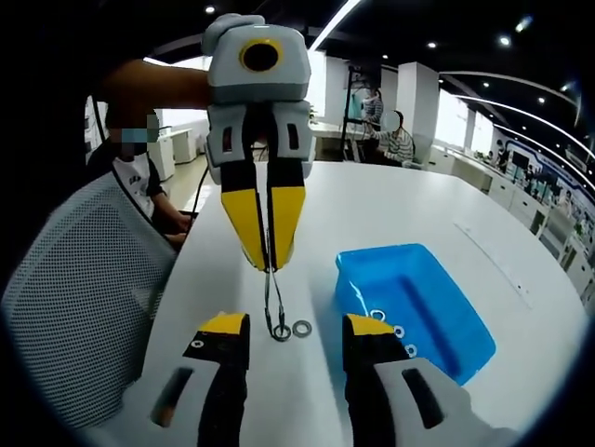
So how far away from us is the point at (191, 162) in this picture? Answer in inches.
about 140.3 inches
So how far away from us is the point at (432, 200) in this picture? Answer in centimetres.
about 47.7 centimetres
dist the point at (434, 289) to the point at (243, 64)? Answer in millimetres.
about 280 millimetres
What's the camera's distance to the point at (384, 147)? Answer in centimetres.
about 200.9 centimetres
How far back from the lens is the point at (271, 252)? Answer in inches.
about 4.3 inches
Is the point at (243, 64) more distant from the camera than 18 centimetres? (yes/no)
no
